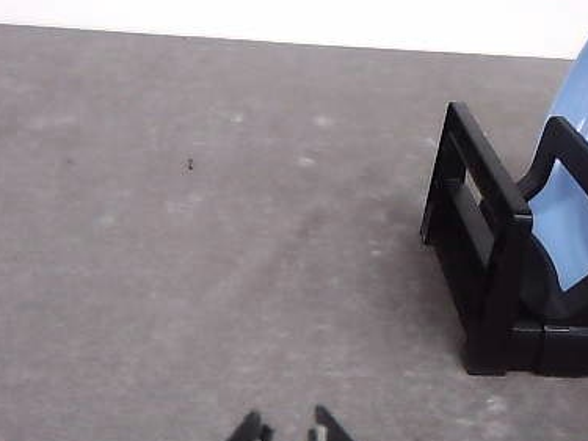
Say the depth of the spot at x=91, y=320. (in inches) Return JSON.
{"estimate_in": 12.6}
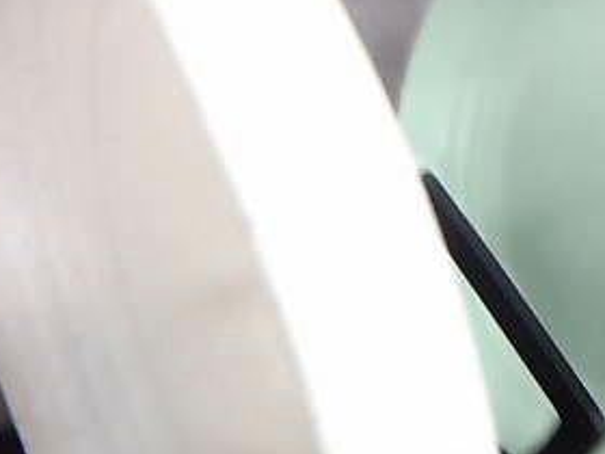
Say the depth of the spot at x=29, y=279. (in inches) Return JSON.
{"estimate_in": 8.8}
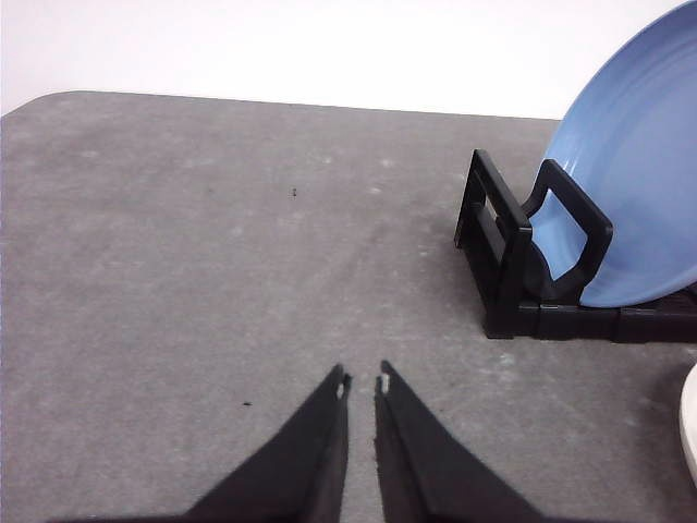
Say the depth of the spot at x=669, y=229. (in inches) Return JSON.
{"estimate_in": 11.7}
